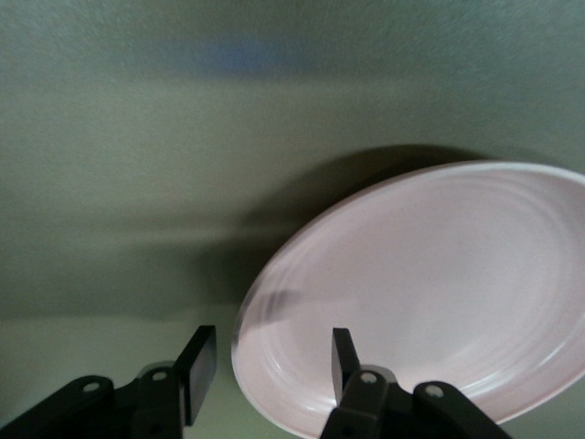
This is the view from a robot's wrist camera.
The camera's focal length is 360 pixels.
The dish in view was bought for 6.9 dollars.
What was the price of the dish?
6.9 dollars
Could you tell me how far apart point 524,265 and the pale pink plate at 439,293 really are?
4.3 cm
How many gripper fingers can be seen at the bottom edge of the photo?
Two gripper fingers can be seen.
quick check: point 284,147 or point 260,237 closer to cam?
Point 284,147
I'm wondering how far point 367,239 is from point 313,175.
3.7 cm
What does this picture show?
A pale pink, round dish lies on a plain greyish-green surface, with two black gripper fingers reaching in from the bottom edge.
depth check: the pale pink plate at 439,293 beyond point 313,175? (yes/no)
Yes
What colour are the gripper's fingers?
The gripper's fingers are black.
